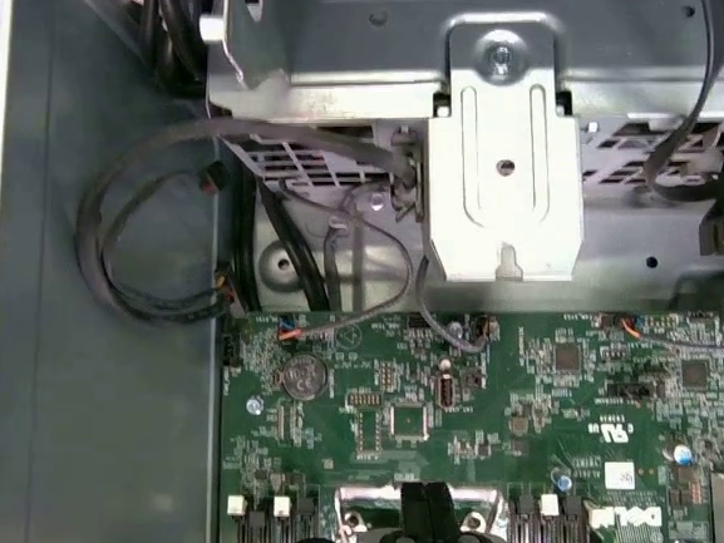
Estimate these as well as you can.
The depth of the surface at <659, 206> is 9.7 inches.
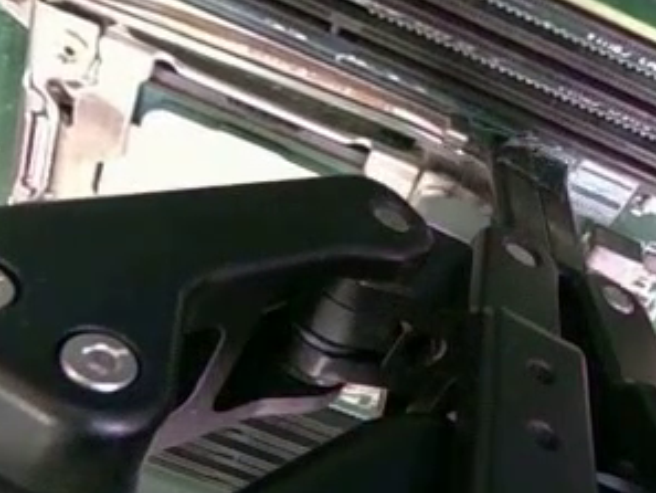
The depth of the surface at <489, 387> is 3.4 inches.
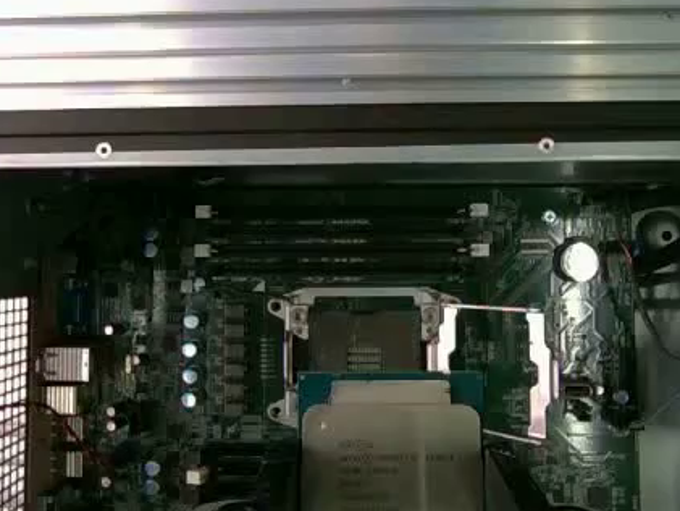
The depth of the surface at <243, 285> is 13.8 inches.
